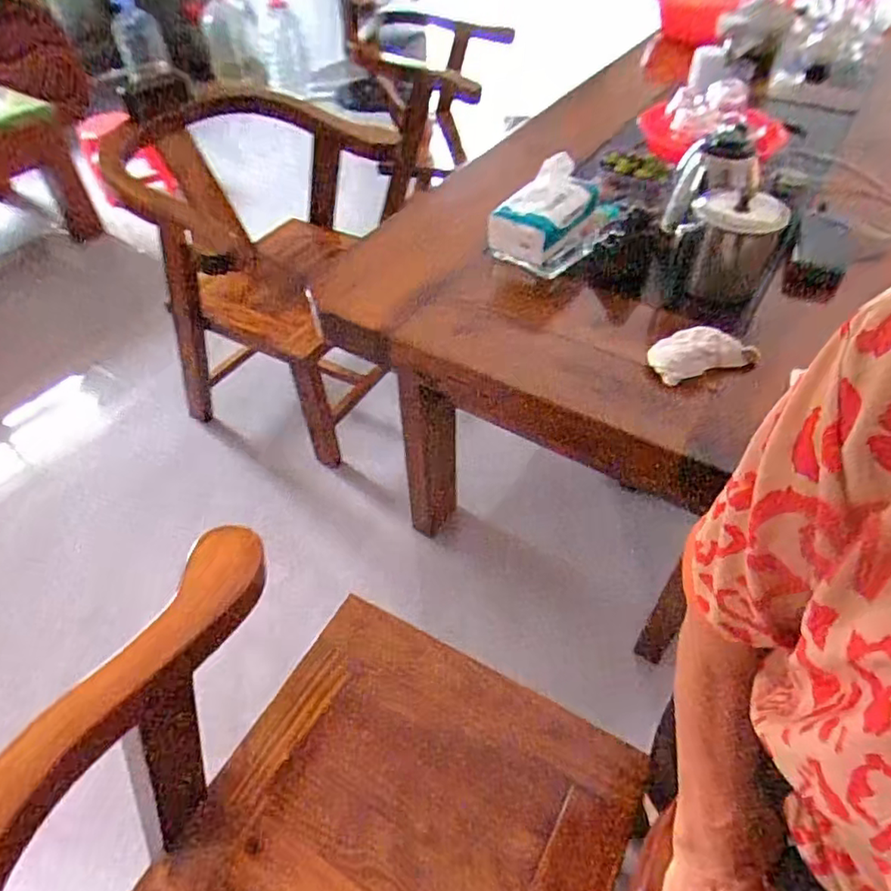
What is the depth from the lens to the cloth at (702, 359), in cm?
74.7
